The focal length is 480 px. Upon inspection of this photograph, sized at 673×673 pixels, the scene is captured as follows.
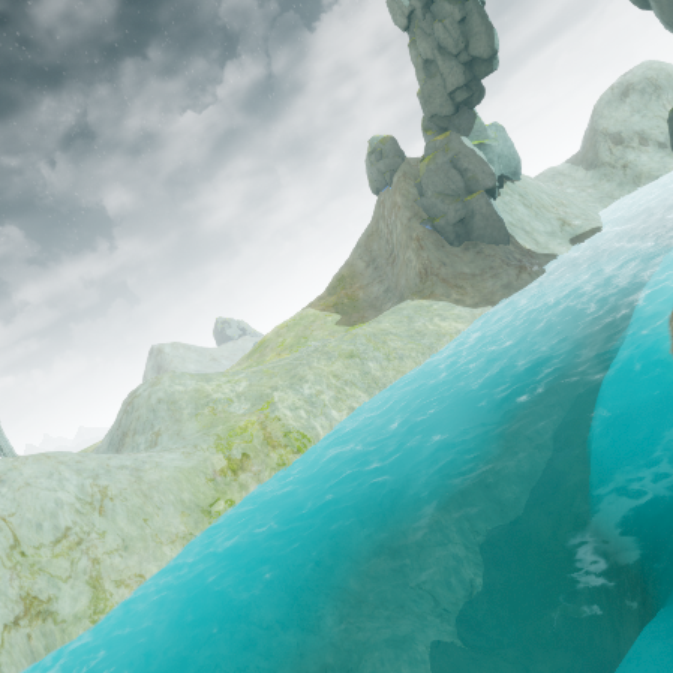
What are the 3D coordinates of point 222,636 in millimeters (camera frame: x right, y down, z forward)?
(-4413, 11450, 18068)

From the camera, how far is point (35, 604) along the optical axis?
19160 mm

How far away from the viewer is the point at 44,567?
66.3ft

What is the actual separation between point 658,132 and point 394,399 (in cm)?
5450

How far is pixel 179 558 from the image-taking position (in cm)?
2136

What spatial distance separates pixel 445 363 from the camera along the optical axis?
105 ft

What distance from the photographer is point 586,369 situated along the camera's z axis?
3052cm

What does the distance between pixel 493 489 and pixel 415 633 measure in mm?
8534

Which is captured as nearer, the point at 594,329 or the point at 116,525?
the point at 116,525

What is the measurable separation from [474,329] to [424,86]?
25.0 m

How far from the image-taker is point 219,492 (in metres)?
24.9

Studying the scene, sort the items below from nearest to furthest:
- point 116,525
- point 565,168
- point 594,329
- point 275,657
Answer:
point 275,657, point 116,525, point 594,329, point 565,168

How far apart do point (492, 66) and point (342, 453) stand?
123 ft

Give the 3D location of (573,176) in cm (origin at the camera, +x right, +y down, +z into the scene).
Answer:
(3063, -2101, 6582)

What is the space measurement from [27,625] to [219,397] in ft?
52.2

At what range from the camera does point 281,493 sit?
24.7m

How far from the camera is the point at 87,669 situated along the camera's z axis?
1802 cm

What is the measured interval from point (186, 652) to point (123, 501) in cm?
809

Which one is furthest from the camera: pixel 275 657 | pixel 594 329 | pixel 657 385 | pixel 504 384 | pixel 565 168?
pixel 565 168

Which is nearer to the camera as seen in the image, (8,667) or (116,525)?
(8,667)

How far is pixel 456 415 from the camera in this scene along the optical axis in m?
27.5

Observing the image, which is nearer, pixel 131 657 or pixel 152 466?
pixel 131 657

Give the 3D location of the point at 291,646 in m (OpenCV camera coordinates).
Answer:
(-1.75, 11.58, 17.89)
